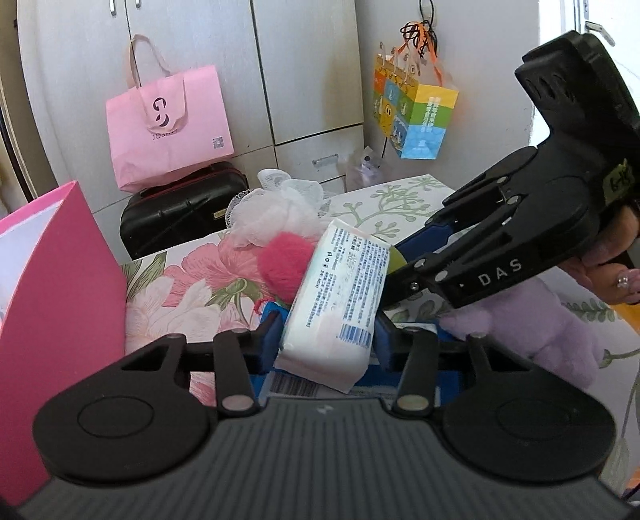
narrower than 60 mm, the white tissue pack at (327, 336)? yes
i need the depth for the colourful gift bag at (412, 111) approximately 586 mm
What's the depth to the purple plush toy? approximately 138 mm
